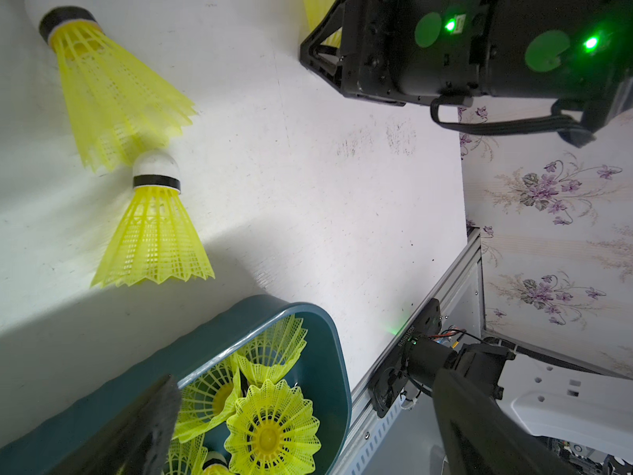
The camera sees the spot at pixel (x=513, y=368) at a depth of 34 centimeters.
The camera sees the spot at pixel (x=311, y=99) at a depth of 25 centimeters.
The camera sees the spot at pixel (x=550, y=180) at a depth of 48 centimeters.
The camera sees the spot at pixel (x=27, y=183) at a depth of 14 centimeters.
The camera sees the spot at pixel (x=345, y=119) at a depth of 29 centimeters.
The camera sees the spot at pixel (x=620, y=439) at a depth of 25 centimeters.
